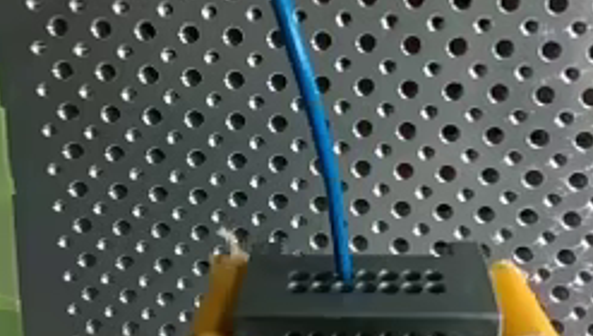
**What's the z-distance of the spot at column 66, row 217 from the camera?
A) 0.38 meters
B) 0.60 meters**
A) 0.38 meters

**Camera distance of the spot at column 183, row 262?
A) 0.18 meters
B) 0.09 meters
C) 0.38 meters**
C) 0.38 meters

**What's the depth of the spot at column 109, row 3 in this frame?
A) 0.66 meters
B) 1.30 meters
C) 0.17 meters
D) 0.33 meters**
D) 0.33 meters

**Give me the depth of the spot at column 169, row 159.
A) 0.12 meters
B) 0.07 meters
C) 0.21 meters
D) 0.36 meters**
D) 0.36 meters

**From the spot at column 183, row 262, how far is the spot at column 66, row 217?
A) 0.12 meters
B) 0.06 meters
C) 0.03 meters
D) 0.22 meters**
B) 0.06 meters

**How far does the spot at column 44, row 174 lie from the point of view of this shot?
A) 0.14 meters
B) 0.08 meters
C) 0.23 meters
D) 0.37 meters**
D) 0.37 meters

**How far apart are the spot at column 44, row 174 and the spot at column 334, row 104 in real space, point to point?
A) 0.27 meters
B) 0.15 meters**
B) 0.15 meters

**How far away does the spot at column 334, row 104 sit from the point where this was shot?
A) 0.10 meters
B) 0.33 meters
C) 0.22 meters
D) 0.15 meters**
B) 0.33 meters

